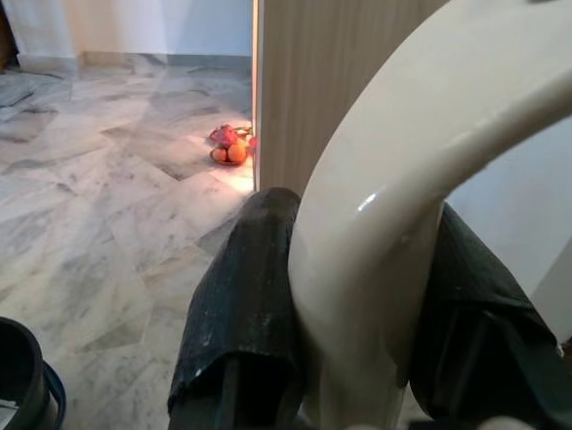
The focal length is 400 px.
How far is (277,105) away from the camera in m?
0.903

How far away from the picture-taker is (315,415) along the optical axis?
0.214 ft

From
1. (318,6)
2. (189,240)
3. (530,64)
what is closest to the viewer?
(530,64)

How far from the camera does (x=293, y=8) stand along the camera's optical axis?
0.810m

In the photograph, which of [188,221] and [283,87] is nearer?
[283,87]

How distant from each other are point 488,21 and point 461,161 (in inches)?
1.05

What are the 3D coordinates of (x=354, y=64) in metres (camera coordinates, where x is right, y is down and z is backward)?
(0.151, -0.330, -0.864)

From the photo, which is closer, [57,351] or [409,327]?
[409,327]

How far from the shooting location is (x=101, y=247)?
121.9 cm

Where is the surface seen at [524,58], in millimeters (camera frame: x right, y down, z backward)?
(38, -25, -62)

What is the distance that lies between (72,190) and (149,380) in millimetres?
885

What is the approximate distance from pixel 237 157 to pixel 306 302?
159.3cm

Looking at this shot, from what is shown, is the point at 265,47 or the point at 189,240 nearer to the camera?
the point at 265,47

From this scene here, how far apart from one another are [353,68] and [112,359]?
0.857 m

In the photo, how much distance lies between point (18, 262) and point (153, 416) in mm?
667

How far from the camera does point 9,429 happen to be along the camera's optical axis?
535mm

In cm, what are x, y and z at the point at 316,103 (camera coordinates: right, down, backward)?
(7.0, -25.6, -90.4)

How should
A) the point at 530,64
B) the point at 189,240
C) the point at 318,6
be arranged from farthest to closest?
the point at 189,240 > the point at 318,6 > the point at 530,64

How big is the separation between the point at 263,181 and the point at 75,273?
604mm

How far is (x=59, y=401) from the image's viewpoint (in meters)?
0.697

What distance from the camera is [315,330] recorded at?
0.061m

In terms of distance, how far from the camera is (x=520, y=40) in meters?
0.063

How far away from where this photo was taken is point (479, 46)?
0.227 feet
